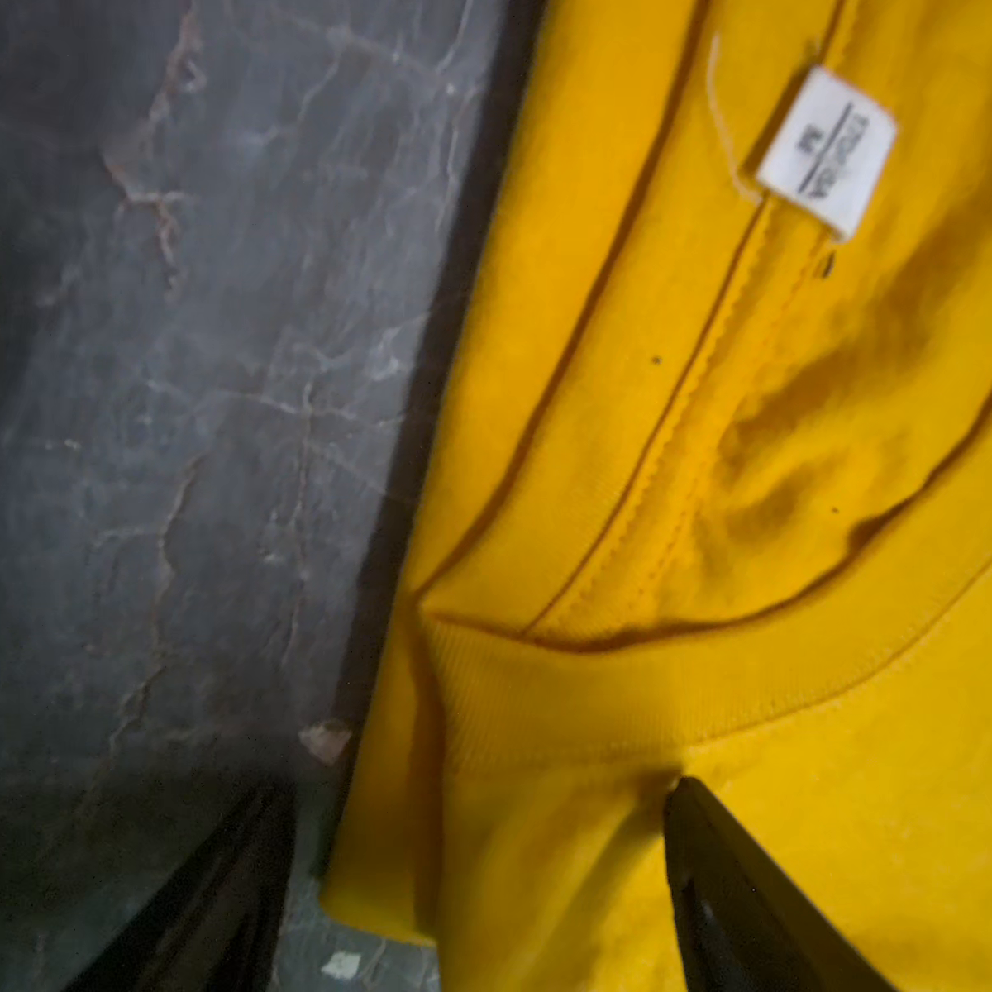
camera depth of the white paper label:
2.9 inches
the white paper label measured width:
0.6 inches
